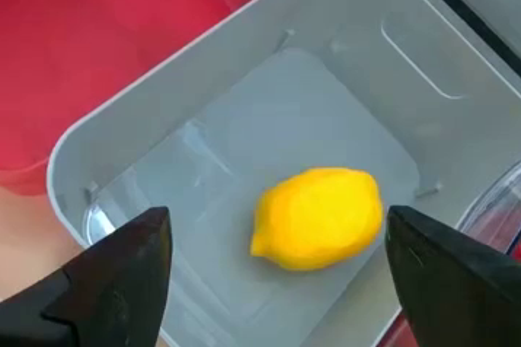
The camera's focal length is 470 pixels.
### Moving the yellow lemon toward the grey bin seen at (200,133): up or down, as seen in the picture?
up

### To get the yellow lemon over to the grey bin seen at (200,133), would it have to go right or left in the image?
left

### If the gripper were moved 31 centimetres forward, would its fingertips pass beyond the grey bin seen at (200,133)? True or false?
true

